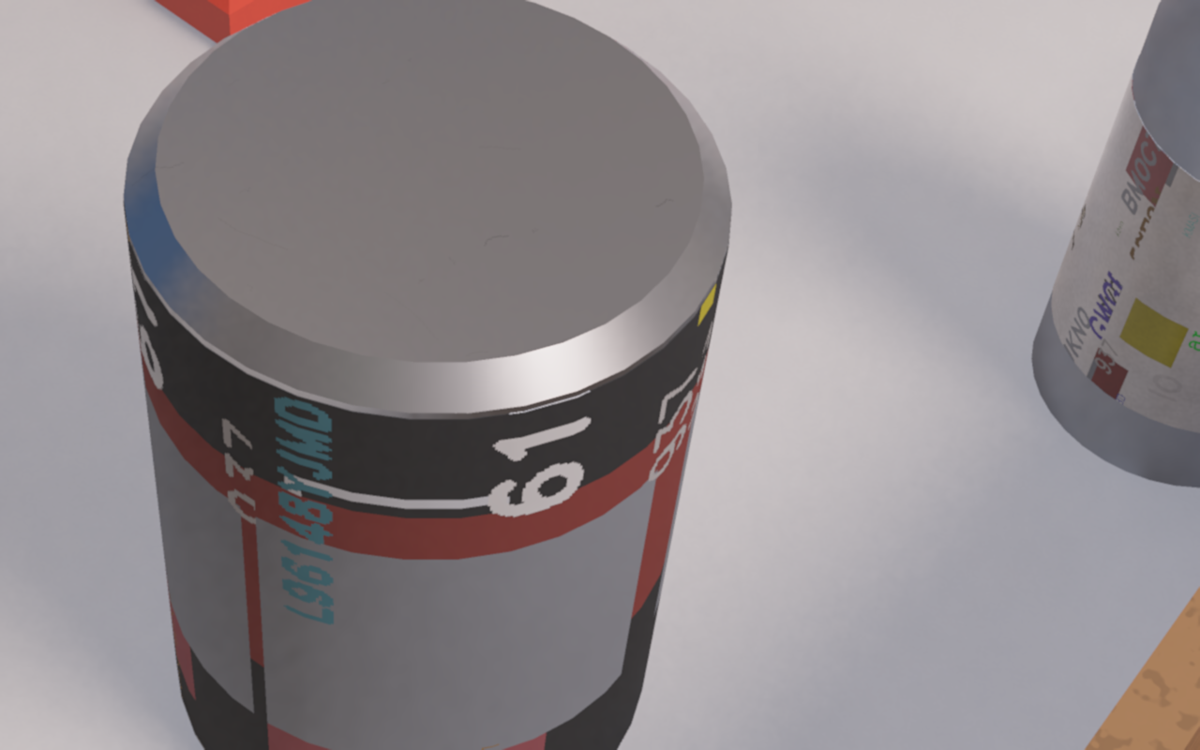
Q: The surface at x=368, y=83 from the can @ x=420, y=371, distance? Reply in plain English.
A: The distance is about 0.047 m.
Q: Between the surface at x=562, y=353 and the surface at x=589, y=392, what's the distance? Reply in plain English.
A: It comes to 0.006 m.
Q: Give the depth of the can @ x=420, y=371 relative to the camera. Reply in plain English.
A: Estimated at 0.229 m.
Q: Tell me how far into the scene the surface at x=368, y=83 sits, measured from the camera. Reply in plain English.
A: I'd say 0.258 m.
